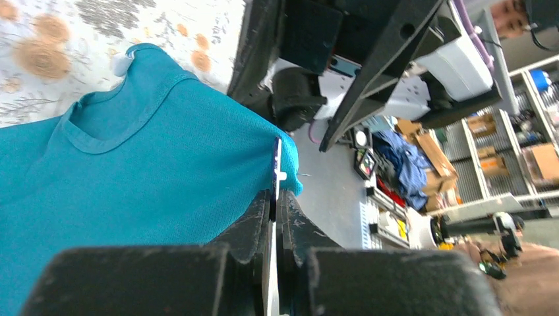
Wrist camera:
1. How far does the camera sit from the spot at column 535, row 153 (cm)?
Estimated at 288.9cm.
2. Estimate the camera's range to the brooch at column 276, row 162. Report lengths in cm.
It's 13.5cm away.
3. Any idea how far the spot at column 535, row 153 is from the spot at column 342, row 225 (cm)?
332.8cm or so.
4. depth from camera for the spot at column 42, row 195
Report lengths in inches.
Estimated at 9.7in.
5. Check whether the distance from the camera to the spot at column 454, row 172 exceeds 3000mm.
no
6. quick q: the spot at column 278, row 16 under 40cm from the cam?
yes
